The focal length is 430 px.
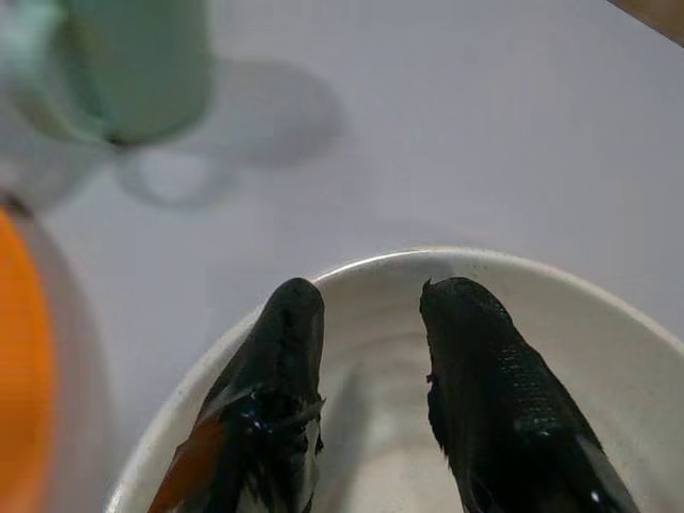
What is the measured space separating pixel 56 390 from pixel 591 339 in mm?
173

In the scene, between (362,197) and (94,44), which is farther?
(362,197)

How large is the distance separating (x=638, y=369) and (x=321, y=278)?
0.10 metres

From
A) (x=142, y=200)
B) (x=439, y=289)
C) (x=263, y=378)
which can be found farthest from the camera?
(x=142, y=200)

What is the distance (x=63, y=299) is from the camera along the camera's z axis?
6.43 inches

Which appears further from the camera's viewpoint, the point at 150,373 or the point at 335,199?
the point at 335,199

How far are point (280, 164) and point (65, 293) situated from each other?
109mm

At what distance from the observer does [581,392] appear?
13.4 centimetres

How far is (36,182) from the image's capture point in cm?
18.8

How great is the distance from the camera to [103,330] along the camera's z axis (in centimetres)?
15.9

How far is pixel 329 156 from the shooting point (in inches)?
8.81

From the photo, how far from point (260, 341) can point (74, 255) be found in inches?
5.37

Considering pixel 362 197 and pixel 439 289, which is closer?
pixel 439 289

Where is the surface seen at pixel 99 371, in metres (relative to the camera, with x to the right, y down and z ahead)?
(-0.084, 0.041, 0.151)

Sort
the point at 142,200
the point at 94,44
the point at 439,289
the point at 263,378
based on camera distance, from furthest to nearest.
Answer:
the point at 142,200, the point at 94,44, the point at 439,289, the point at 263,378

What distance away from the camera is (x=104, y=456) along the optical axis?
0.439ft

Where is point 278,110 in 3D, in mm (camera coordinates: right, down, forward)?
(-35, -78, 236)

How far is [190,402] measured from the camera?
0.12 m

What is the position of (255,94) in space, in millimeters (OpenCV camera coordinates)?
(-48, -89, 241)

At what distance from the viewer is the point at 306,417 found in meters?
0.07

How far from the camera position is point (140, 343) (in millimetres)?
159

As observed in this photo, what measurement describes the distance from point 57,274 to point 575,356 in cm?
18.8
